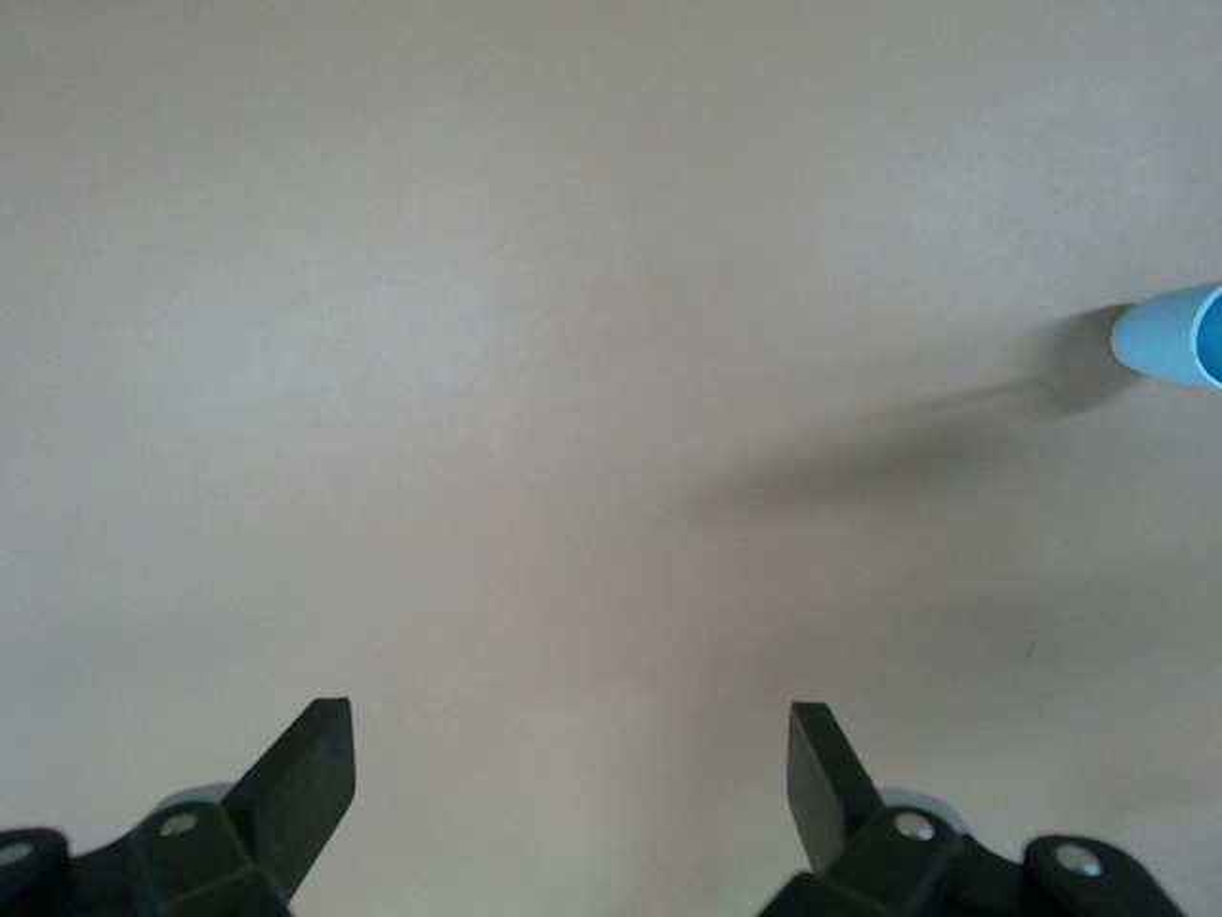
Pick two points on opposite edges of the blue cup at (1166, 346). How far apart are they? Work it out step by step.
Actual span ≈ 6.1 cm
Edge pixels: (1166, 295), (1166, 379)
Span in pixels = 379 - 295 = 84 px
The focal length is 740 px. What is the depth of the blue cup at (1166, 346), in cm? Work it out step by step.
Distance from the camera = focal length × actual span / span in pixels = 740 × 6.1 / 84 = 53.7 cm
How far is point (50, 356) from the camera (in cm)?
59.6
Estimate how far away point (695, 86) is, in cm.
56.2
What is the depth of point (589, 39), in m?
0.56
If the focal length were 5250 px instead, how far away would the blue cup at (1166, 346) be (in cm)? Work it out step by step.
Distance from the camera = focal length × actual span / span in pixels = 5250 × 6.1 / 84 = 381.2 cm
